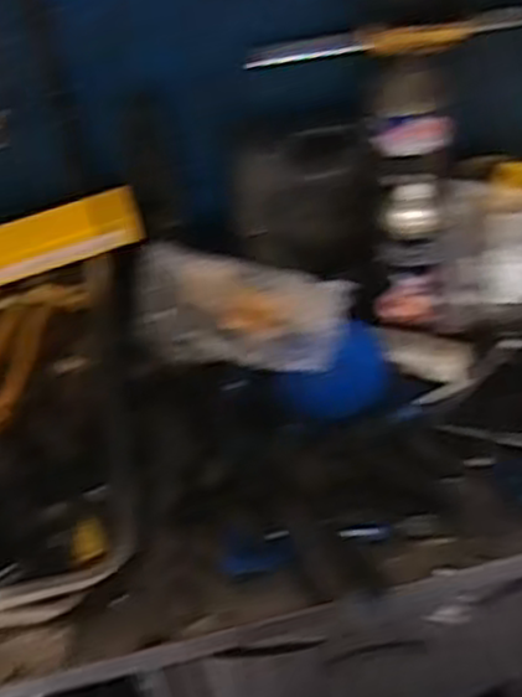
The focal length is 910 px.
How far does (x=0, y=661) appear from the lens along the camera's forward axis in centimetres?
73.7

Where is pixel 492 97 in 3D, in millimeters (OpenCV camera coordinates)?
(241, -260, 924)

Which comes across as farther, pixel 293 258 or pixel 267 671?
pixel 293 258

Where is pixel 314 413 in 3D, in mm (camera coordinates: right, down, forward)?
(49, 58, 852)

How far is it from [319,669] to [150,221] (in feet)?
1.440

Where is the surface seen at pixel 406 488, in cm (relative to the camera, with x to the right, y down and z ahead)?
(12.7, 12.0, 82.5)

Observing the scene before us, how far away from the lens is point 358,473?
2.764 feet

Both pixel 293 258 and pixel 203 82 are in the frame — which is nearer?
pixel 203 82

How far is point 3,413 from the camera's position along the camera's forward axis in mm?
762

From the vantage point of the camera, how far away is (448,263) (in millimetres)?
911

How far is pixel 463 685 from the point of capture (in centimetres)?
92.8

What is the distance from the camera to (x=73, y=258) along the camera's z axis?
873 mm

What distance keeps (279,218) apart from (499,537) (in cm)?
35.4

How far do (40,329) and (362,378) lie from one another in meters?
0.296

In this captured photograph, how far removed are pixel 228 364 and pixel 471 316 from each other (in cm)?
25.7

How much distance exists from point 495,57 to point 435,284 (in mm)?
248

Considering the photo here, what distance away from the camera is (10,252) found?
0.860 metres

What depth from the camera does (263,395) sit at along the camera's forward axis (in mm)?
877

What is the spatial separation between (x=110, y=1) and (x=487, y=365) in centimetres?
48.0

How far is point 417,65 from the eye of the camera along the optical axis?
782 mm

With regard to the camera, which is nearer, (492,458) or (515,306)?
(492,458)
